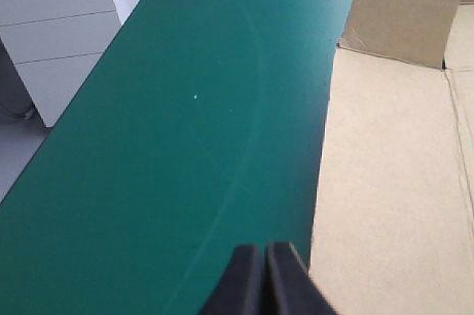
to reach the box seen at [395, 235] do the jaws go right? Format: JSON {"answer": true}
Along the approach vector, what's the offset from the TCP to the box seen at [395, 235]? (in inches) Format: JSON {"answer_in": 7.3}
